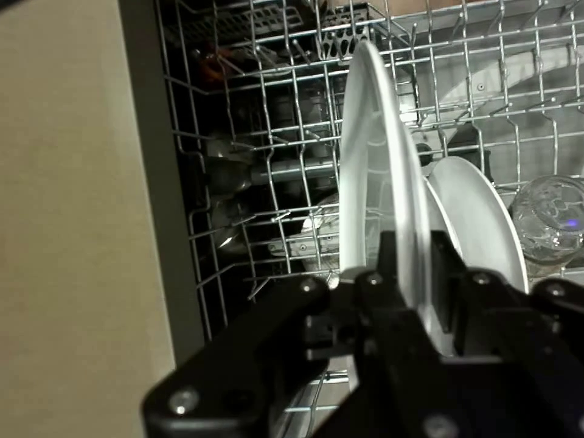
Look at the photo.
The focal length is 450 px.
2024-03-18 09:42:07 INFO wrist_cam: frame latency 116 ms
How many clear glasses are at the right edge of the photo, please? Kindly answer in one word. One
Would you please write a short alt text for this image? Black gripper holding a white plate over a rack
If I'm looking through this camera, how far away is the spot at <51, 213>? about 0.283 metres
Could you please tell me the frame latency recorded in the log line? The recorded frame latency is 116 ms.
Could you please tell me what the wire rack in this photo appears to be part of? It appears to be part of a dishwasher.
